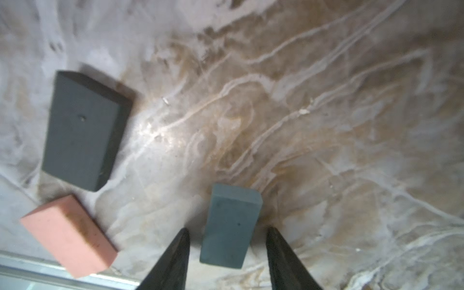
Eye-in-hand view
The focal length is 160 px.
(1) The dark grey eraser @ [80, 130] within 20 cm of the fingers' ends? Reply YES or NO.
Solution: YES
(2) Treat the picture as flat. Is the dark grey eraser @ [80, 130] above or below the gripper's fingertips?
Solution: above
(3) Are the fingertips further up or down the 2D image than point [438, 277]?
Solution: up
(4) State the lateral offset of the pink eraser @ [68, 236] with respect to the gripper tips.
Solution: left: 8.4 cm
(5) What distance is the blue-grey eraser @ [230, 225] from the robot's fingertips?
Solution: about 1.9 cm
